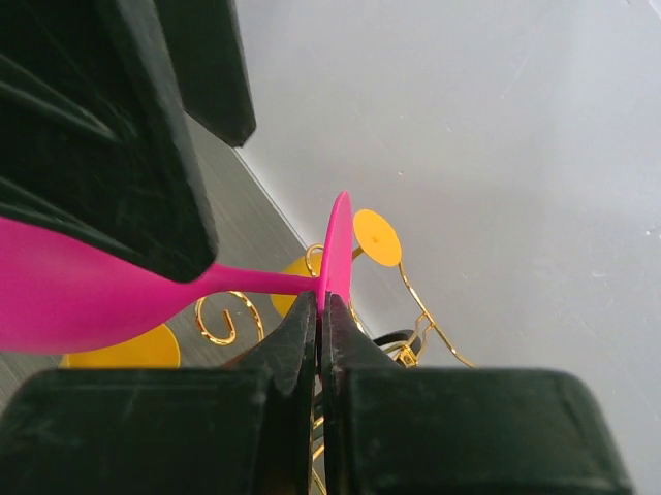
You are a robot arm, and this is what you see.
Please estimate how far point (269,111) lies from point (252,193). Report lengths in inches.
5.9
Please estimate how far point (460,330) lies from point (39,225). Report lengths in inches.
27.6
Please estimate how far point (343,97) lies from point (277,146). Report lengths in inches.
6.4
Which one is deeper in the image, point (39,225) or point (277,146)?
point (277,146)
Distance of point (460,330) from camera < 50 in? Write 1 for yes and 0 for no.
1
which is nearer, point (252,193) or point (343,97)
point (343,97)
